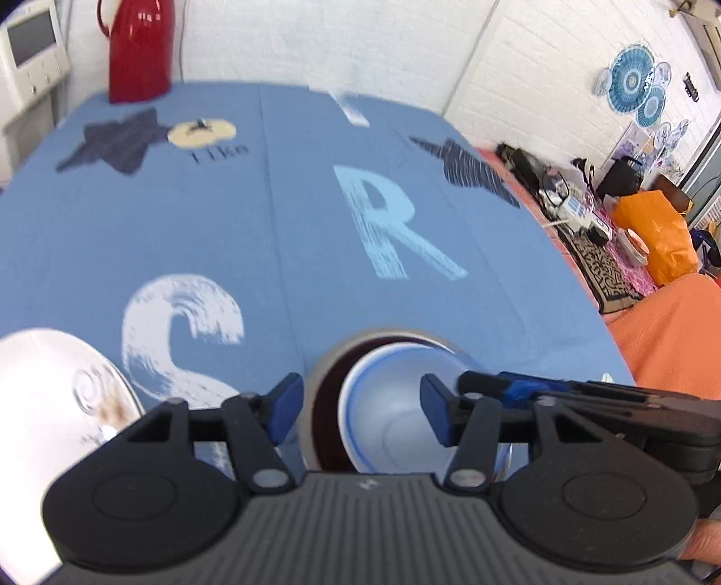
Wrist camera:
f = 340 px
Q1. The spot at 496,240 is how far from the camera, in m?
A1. Looks like 0.452m.

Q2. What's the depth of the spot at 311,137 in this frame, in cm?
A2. The depth is 48.2cm.

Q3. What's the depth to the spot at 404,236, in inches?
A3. Approximately 15.2in.

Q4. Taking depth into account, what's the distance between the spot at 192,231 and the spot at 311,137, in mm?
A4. About 280mm apart.

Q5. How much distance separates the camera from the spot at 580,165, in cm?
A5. Its depth is about 104.5cm.

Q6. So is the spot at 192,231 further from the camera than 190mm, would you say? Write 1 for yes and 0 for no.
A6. 1

